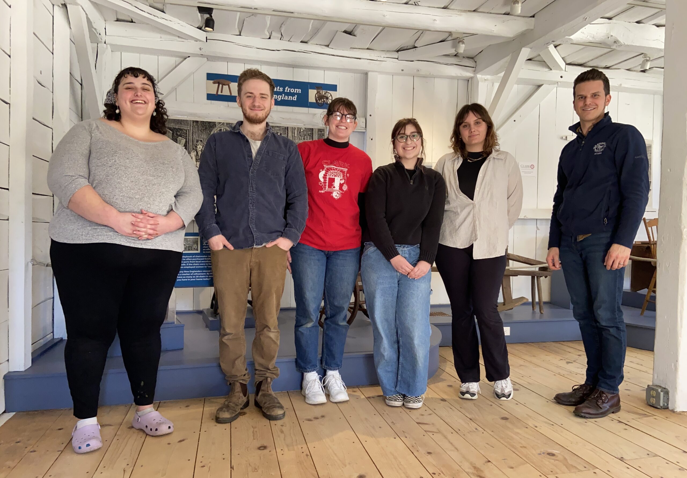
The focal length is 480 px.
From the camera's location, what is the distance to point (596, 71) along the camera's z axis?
2.45 meters

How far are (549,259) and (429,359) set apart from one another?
0.94 m

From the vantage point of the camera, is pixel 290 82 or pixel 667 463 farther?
pixel 290 82

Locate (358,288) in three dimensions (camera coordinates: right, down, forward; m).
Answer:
(0.12, 0.40, 3.85)

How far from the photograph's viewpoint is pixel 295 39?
14.6ft

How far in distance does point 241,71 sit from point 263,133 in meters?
2.41

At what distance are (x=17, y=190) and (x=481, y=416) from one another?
262 centimetres

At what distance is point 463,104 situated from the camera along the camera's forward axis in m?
5.03

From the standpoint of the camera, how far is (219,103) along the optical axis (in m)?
4.39

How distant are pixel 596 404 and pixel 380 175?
159 cm

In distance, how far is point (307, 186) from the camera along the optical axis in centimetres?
250

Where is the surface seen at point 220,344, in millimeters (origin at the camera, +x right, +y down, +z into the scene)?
(-608, 521, 2367)

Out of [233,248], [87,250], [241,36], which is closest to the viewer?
[87,250]

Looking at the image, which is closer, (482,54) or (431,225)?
(431,225)

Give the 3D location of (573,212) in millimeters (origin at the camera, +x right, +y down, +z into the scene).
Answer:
(1215, -143, 2531)

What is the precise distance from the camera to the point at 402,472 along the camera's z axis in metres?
1.84

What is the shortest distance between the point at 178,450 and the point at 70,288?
0.80 metres

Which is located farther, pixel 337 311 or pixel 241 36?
pixel 241 36

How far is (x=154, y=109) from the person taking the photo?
2.16m

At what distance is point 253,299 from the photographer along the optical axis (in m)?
2.37

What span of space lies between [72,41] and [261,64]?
5.34ft

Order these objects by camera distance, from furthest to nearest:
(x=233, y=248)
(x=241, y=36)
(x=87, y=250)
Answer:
(x=241, y=36) → (x=233, y=248) → (x=87, y=250)

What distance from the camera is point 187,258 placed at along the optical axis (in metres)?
2.89
